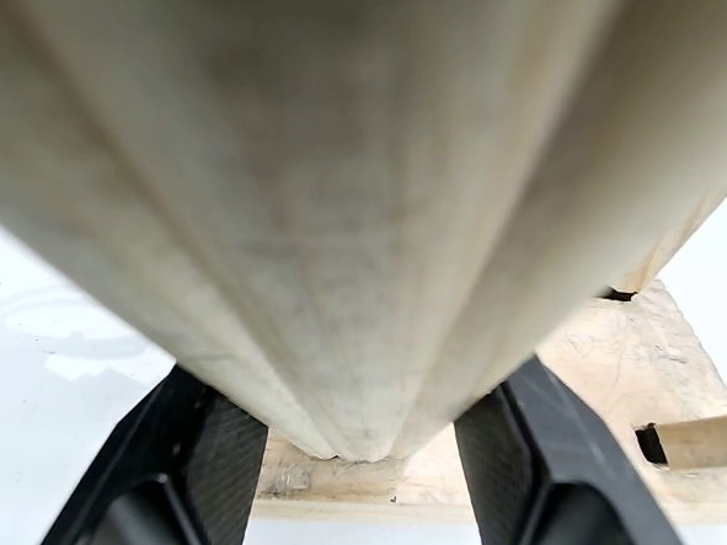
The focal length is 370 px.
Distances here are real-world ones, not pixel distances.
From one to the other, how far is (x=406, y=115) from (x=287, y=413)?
0.06m

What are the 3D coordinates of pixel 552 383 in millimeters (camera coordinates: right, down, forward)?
(32, 19, 63)

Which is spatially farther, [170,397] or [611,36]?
[170,397]

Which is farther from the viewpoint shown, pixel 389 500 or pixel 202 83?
pixel 389 500

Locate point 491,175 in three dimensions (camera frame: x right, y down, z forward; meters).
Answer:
(0.012, -0.009, 0.035)

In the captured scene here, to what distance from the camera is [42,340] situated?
16.3cm

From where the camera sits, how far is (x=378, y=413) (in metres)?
0.07

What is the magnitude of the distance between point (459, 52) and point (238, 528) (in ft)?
0.27

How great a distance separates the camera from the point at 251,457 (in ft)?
0.24

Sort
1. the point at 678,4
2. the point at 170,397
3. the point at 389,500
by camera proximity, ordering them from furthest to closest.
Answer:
the point at 389,500 → the point at 170,397 → the point at 678,4

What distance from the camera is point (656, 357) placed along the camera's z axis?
166 millimetres

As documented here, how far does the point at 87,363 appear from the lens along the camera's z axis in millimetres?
160

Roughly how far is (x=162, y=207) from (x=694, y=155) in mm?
52

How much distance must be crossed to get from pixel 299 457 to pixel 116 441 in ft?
0.19

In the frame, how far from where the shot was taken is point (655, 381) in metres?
0.16

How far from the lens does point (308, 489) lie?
10.4 centimetres

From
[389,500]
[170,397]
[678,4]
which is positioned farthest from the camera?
[389,500]

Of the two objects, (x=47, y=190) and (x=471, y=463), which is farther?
(x=471, y=463)

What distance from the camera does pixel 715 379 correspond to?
6.60 inches

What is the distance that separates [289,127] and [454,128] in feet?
0.05

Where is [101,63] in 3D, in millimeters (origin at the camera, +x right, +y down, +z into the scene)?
(-21, -17, 30)

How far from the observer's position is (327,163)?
3.4 cm

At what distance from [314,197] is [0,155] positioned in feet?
0.10
